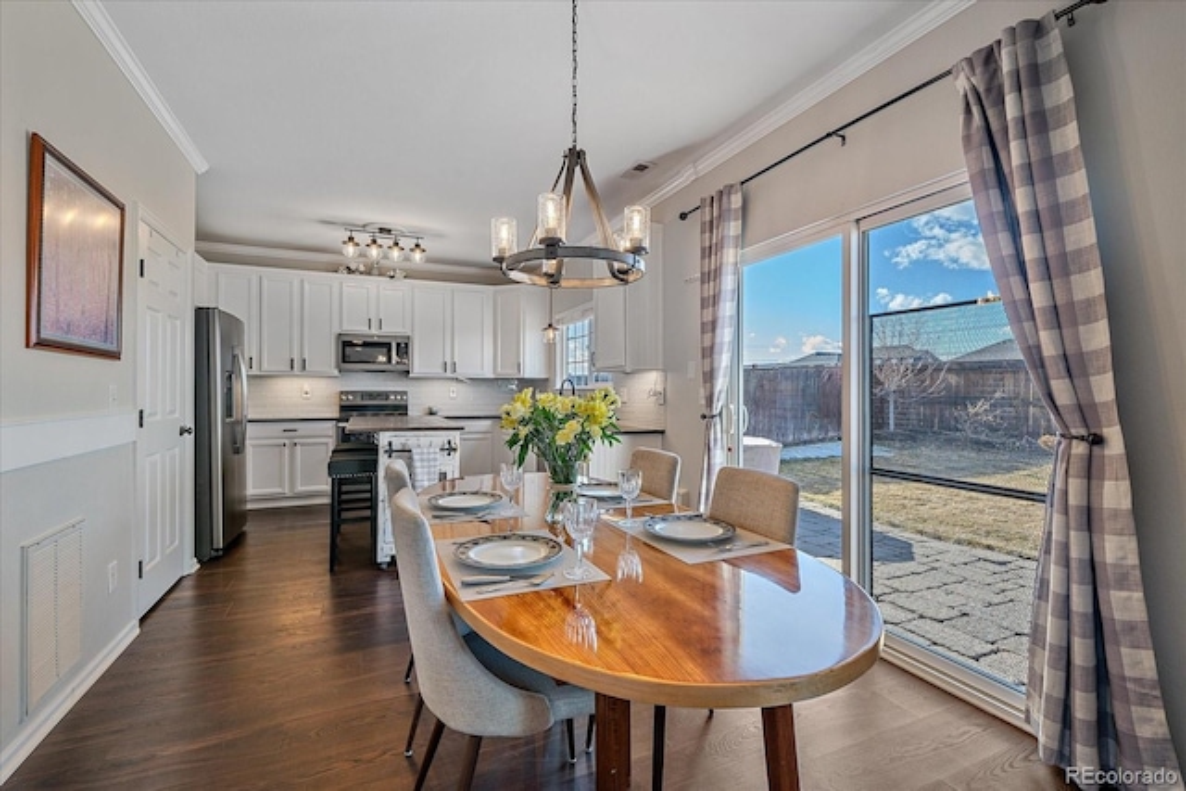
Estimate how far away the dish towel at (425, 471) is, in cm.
375.6
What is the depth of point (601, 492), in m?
2.385
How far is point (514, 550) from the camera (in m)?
1.560
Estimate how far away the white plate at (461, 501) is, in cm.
214.3
